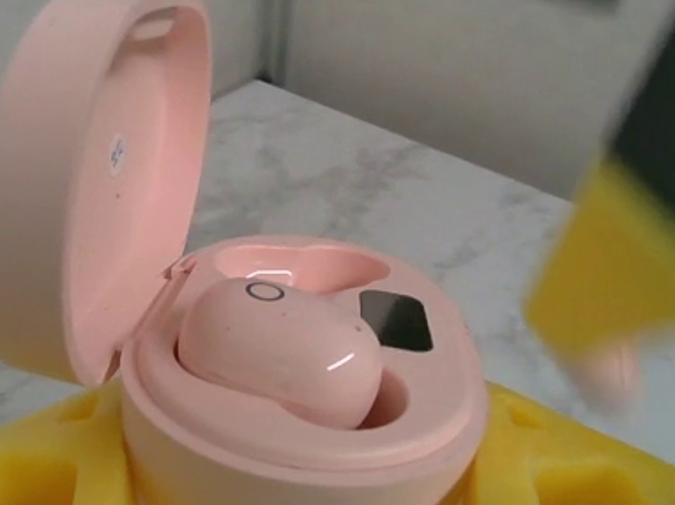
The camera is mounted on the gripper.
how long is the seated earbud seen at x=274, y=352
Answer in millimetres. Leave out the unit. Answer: 21
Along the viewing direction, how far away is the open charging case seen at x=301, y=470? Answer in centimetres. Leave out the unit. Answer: 6
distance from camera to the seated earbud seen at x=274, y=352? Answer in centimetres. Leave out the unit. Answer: 7
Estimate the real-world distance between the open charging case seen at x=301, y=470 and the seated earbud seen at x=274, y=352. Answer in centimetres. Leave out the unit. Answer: 1
